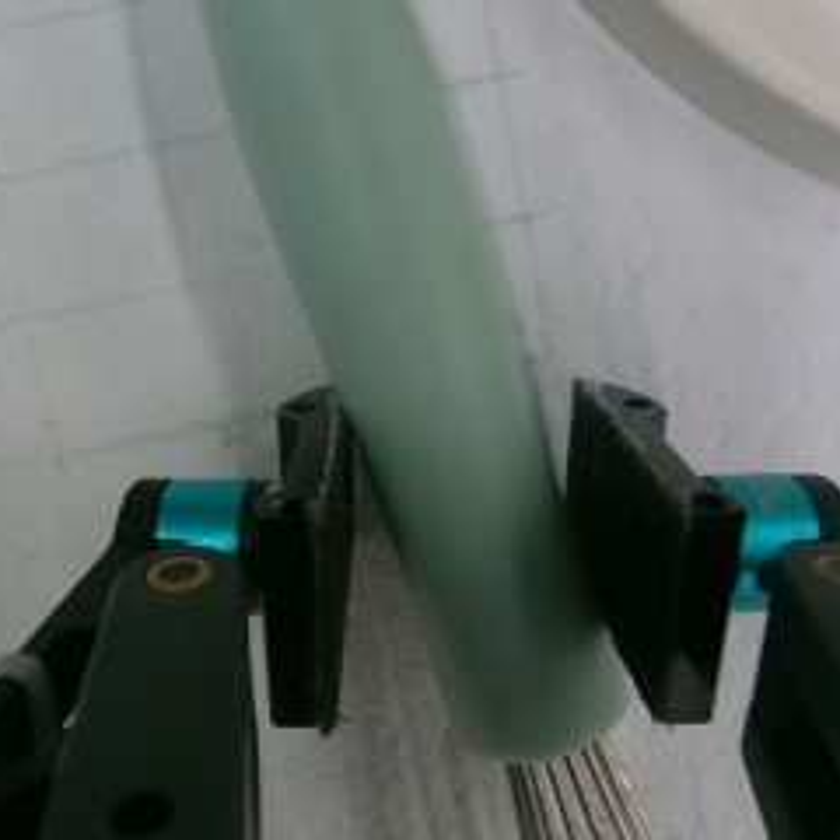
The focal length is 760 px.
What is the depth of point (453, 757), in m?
0.113
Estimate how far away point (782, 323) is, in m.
0.109
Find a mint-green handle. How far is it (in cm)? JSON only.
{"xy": [327, 68], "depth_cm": 8.6}
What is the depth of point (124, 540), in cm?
7.4
